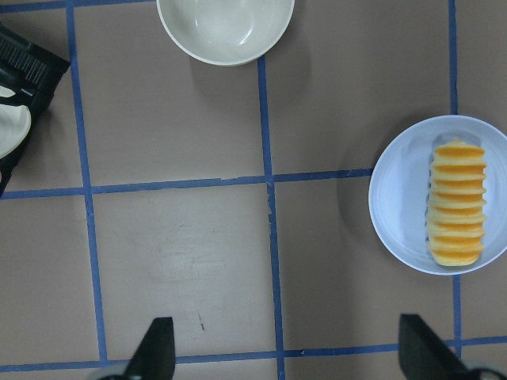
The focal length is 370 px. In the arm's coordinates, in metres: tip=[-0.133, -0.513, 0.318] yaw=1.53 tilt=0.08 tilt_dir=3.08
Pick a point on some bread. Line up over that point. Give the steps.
Bread: pixel (457, 203)
Where the gripper would land: (266, 226)
Error right in the image ≈ 0.226 m
Error up in the image ≈ 0.029 m
Image right, in the arm's axes = (cos(yaw), sin(yaw)) = (cos(1.53), sin(1.53)) = (0.041, 0.999)
Image up, in the arm's axes = (-sin(yaw), cos(yaw)) = (-0.999, 0.041)
Move = error right * image right + error up * image up = 0.226 * (0.041, 0.999) + 0.029 * (-0.999, 0.041) = (-0.020, 0.227) m
Target = tip + move = (-0.133, -0.513) + (-0.020, 0.227) = (-0.153, -0.286) m
Length of the move = sqrt((-0.020)^2 + 0.227^2) = 0.228 m
Lined up already (within 0.02 m)? 0.228 >= 0.02, so no
